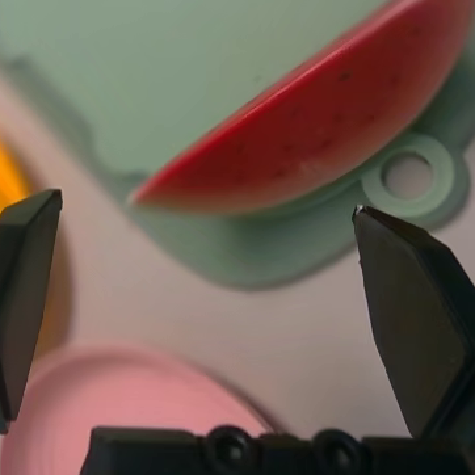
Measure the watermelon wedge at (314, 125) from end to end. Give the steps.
Physical span ~ 11.1 cm
Endpoints: (196, 210), (472, 12)
Span in the image = sqrt((472 - 196)**2 + (210 - 12)**2) = 340 px
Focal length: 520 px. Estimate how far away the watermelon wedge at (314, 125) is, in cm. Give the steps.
Depth = focal length * physical span / span in the image = 520 * 11.1 / 340 = 17.0 cm
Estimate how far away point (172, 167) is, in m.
0.188
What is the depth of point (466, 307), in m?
0.083
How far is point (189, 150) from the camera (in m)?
0.187
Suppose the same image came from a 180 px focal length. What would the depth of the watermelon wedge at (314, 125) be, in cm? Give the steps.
Depth = focal length * physical span / span in the image = 180 * 11.1 / 340 = 5.9 cm
